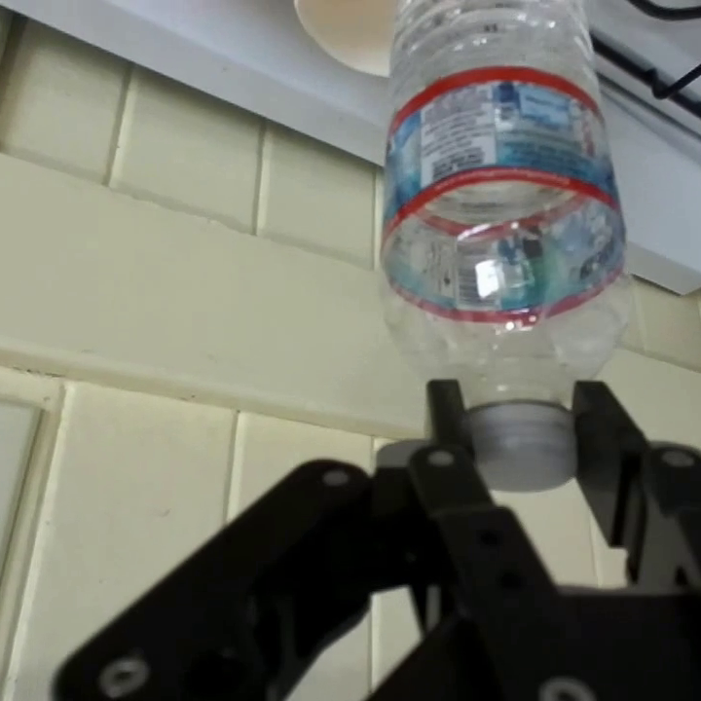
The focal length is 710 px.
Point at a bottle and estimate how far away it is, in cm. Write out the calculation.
Pixel: (506, 283)
Opposite edges: (383, 245), (623, 245)
Apparent size = 623 - 383 = 240 px
Real size ≈ 6.3 cm
Distance from the camera = focal length * real size / apparent size = 710 * 6.3 / 240 = 18.6 cm
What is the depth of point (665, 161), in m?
0.575
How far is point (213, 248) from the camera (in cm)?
38.4
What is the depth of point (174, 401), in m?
0.359
